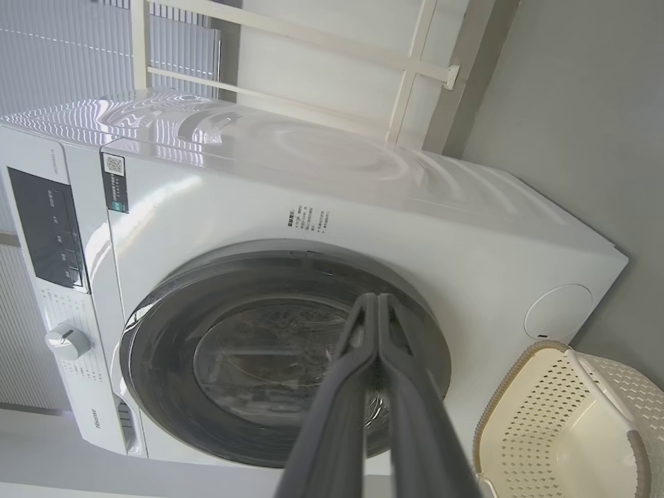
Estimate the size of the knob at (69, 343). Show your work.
Real size: about 5.1 cm
Endpoints: (57, 326), (79, 357)
Apparent size = sqrt((79 - 57)^2 + (357 - 326)^2) = 38 px
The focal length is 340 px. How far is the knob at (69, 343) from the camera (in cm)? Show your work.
Distance = focal length * real size / apparent size = 340 * 5.1 / 38 = 45.6 cm
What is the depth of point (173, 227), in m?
0.380
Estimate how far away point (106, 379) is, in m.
0.492
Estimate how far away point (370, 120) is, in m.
1.076
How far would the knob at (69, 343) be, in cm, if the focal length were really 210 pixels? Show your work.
Distance = focal length * real size / apparent size = 210 * 5.1 / 38 = 28.2 cm
